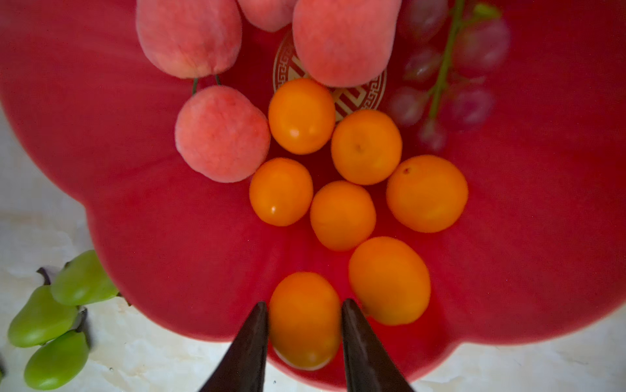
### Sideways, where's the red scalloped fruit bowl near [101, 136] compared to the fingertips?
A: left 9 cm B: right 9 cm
A

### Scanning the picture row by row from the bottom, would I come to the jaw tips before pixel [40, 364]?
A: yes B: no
B

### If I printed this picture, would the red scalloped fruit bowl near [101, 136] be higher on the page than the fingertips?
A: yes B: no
A

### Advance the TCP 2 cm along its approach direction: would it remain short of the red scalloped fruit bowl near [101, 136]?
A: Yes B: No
A

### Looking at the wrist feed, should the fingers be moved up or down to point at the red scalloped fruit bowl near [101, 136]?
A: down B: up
B

